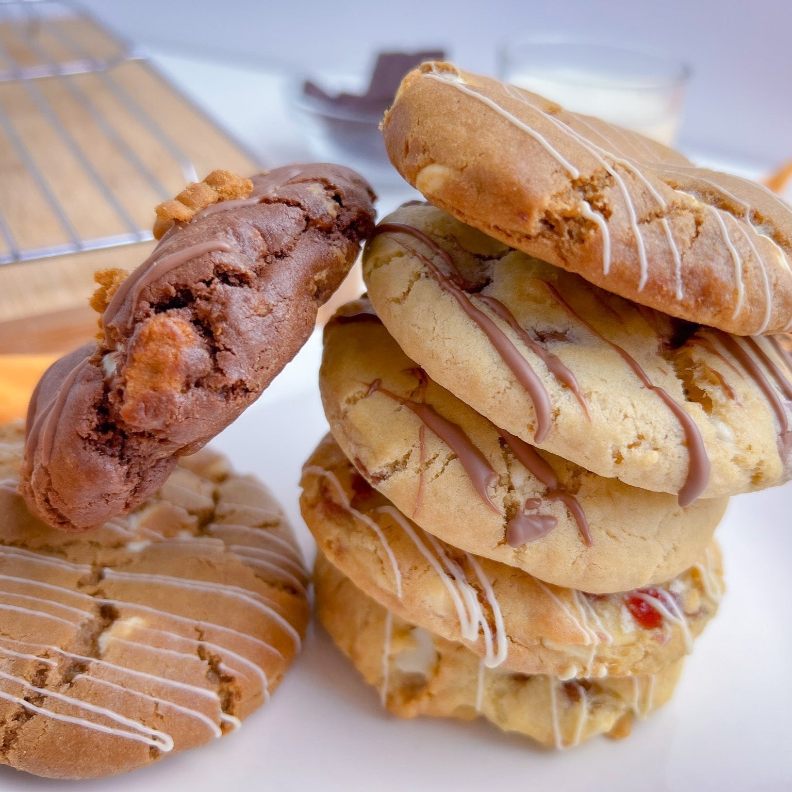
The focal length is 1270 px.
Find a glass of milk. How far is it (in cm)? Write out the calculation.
Location: (602, 81)
Edge pixels: (499, 54), (681, 103)
Span in pixels = √((681 − 499)² + (103 − 54)²) = 188 px
Physical span ≈ 7.0 cm
Depth = focal length × physical span / span in pixels = 1270 × 7.0 / 188 = 47.3 cm
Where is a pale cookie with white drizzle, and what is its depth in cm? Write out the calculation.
Location: (499, 589)
Edge pixels: (303, 515), (687, 652)
Span in pixels = √((687 − 303)² + (652 − 515)²) = 408 px
Physical span ≈ 8.1 cm
Depth = focal length × physical span / span in pixels = 1270 × 8.1 / 408 = 25.2 cm
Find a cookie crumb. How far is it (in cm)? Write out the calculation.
Location: (200, 199)
Edge pixels: (153, 223), (243, 177)
Span in pixels = √((243 − 153)² + (223 − 177)²) = 101 px
Physical span ≈ 1.9 cm
Depth = focal length × physical span / span in pixels = 1270 × 1.9 / 101 = 23.9 cm
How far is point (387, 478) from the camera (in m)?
0.243
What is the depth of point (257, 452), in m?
0.339
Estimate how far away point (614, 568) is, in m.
0.242
